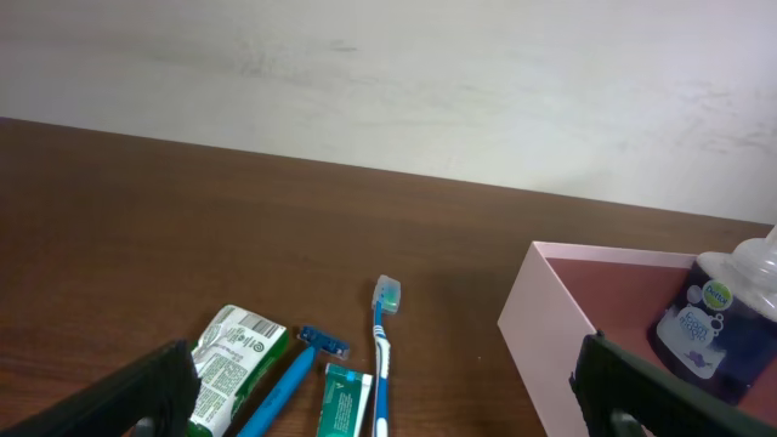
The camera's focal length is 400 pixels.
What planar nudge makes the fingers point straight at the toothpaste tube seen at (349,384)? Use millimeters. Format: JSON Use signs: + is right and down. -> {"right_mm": -28, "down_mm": 149}
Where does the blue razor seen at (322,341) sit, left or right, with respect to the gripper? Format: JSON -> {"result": "left"}
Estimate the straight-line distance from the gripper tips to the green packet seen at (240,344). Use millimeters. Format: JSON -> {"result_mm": 196}
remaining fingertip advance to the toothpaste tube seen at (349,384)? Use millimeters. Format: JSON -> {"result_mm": 123}
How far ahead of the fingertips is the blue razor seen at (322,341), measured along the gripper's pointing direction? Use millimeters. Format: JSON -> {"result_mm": 157}
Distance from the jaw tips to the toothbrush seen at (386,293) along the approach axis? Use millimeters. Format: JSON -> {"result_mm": 220}
